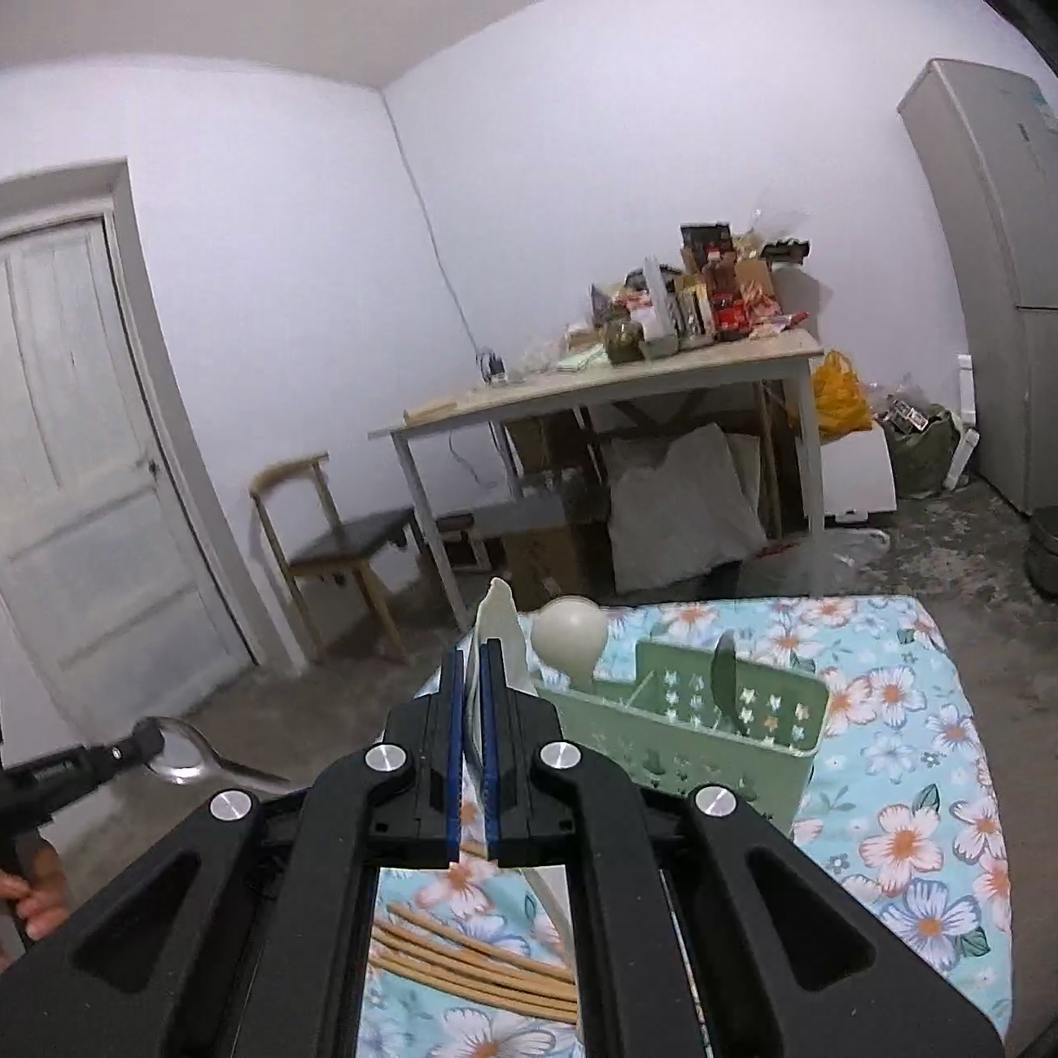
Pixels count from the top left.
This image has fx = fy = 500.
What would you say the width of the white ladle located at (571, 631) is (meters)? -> Best guess: 0.056 meters.
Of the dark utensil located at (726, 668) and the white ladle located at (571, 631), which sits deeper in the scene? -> That's the white ladle.
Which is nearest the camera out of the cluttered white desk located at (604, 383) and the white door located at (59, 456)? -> That's the cluttered white desk.
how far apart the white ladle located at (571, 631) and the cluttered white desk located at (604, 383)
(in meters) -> About 0.817 meters, straight-line.
